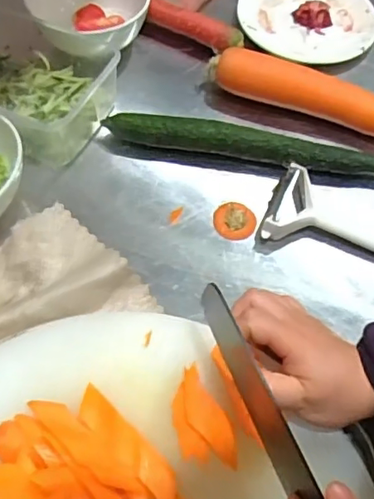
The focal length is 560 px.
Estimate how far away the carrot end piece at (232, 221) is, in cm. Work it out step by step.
Opposite edges: (213, 221), (256, 221)
Actual span ≈ 4.1 cm
Span in the image = 256 − 213 = 43 px
Distance = focal length × actual span / span in the image = 560 × 4.1 / 43 = 53.4 cm
